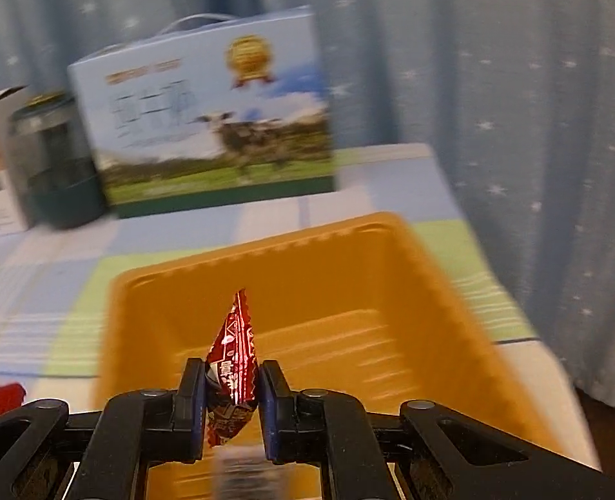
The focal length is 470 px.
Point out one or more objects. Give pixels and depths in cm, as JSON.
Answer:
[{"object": "orange tray", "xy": [427, 275], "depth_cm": 29.9}, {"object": "thin red foil sachet", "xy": [233, 359], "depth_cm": 12.1}]

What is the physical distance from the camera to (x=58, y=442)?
75mm

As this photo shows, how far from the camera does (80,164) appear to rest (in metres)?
0.554

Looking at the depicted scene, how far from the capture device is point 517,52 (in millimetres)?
649

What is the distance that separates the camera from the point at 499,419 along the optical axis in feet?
0.708

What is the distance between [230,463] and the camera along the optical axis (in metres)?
0.246

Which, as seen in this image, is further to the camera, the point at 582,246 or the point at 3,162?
the point at 582,246

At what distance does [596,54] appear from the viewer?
2.274 feet

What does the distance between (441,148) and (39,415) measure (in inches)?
29.17

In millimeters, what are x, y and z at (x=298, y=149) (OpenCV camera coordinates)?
(-9, -112, 534)

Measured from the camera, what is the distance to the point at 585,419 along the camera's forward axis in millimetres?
1051

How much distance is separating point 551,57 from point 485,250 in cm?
35.9

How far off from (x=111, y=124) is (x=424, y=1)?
46.3cm

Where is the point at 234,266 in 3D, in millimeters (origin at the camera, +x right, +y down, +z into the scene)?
(-52, 12, 345)

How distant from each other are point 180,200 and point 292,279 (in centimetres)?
26.1

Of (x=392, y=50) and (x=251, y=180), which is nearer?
(x=251, y=180)

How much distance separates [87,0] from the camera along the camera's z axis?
26.57 inches
